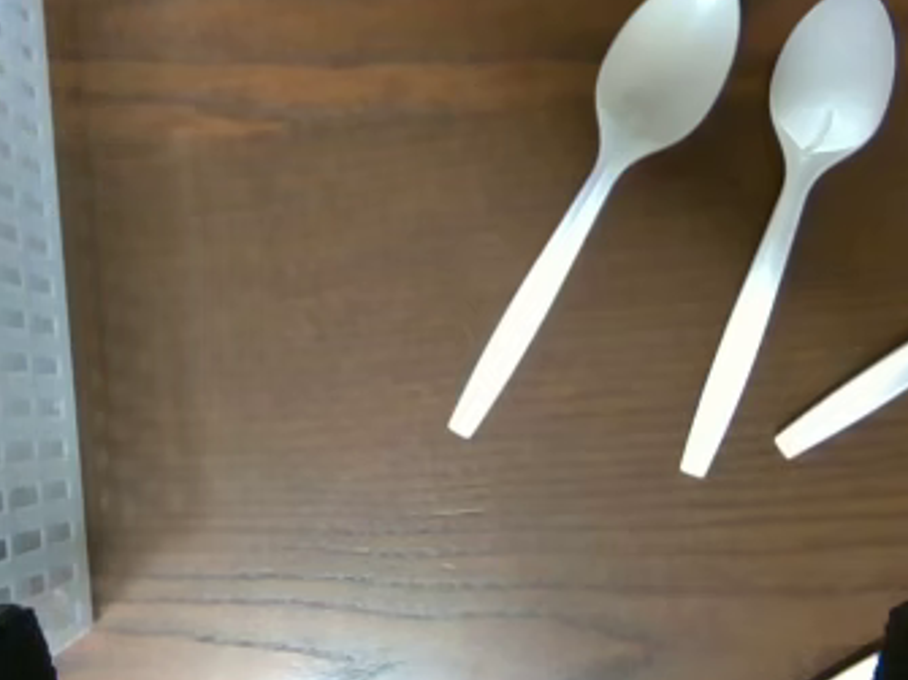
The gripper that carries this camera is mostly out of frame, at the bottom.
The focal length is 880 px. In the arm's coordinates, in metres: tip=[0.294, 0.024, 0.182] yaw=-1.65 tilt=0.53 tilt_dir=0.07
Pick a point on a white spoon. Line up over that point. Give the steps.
White spoon: pixel (668, 58)
Where the gripper would land: (503, 517)
Error right in the image ≈ 0.054 m
Error up in the image ≈ 0.146 m
Image right, in the arm's axes = (cos(yaw), sin(yaw)) = (cos(-1.65), sin(-1.65)) = (-0.079, -0.997)
Image up, in the arm's axes = (-sin(yaw), cos(yaw)) = (0.997, -0.079)
Move = error right · image right + error up · image up = 0.054 · (-0.079, -0.997) + 0.146 · (0.997, -0.079) = (0.141, -0.065) m
New position = tip + move = (0.294, 0.024) + (0.141, -0.065) = (0.435, -0.041) m
Length of the move = √(0.141² + (-0.065)²) = 0.155 m
Lined up already (within 0.02 m)? 0.155 ≥ 0.02, so no
